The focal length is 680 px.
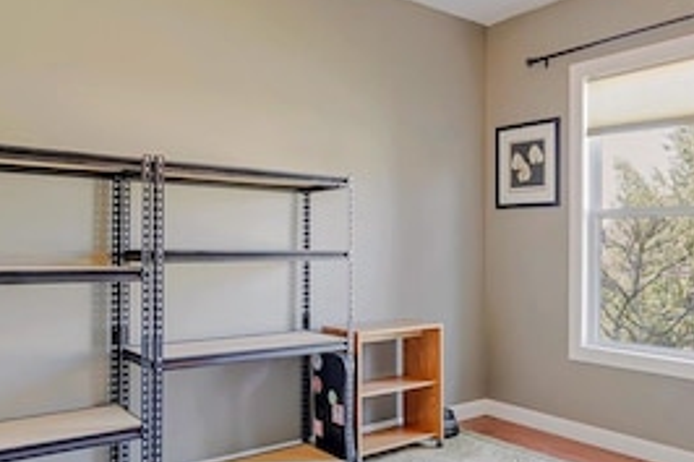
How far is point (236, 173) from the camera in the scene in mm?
3101

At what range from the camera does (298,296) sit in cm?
367

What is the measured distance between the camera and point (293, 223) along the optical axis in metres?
3.67

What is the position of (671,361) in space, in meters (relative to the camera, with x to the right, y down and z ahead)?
(1.67, 0.67, 3.20)

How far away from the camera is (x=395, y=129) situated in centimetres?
403

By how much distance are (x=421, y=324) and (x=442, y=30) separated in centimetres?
188

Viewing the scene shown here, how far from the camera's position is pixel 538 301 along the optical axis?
400 centimetres

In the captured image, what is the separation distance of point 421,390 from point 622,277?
131 cm

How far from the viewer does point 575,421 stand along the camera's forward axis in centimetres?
371

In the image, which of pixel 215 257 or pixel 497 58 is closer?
pixel 215 257

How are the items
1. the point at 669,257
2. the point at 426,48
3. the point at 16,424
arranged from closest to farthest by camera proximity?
the point at 16,424
the point at 669,257
the point at 426,48

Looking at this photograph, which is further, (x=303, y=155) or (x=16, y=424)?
(x=303, y=155)

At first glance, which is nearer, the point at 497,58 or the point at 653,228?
the point at 653,228

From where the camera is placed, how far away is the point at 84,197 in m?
3.07

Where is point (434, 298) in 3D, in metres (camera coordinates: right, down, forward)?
(0.58, 0.42, 4.17)

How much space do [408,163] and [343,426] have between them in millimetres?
1605

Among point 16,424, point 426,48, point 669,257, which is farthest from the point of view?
point 426,48

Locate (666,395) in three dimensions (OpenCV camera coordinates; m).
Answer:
(1.65, 0.84, 3.20)

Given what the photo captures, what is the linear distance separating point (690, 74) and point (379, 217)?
73.6 inches

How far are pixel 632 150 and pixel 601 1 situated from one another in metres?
0.86

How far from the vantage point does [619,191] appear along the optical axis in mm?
3622

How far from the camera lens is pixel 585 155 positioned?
147 inches

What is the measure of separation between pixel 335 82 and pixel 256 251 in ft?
3.65
